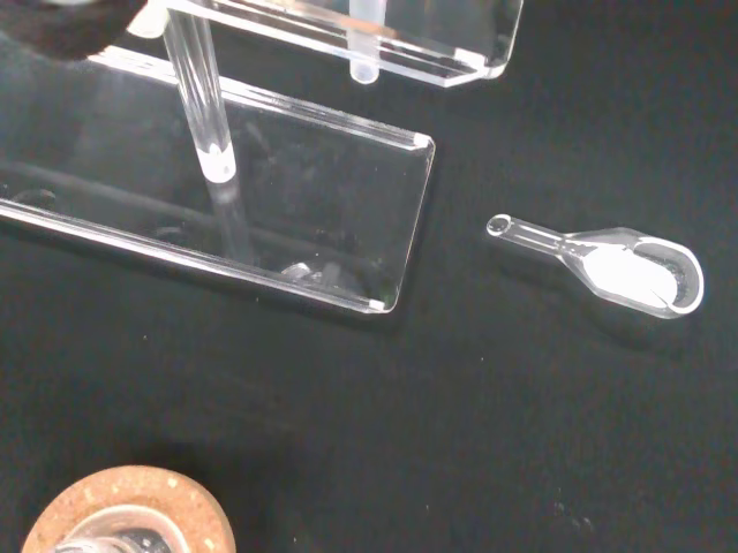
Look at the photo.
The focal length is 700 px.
Operator: How far away does pixel (682, 471) sit from the point where this was shot?
[A] 0.326 m
[B] 0.551 m
Robot: A
Operator: Any idea how far pixel (604, 283) is from pixel (682, 471)?
[A] 0.092 m
[B] 0.035 m
[C] 0.021 m
[D] 0.057 m
Robot: A
Operator: How far is pixel (153, 114) from me, looking through this camera?
[A] 0.086 m
[B] 0.347 m
[C] 0.173 m
Robot: B
Operator: How far is pixel (329, 528) to pixel (153, 114)?
[A] 0.302 m
[B] 0.430 m
[C] 0.212 m
[D] 0.149 m
Robot: C
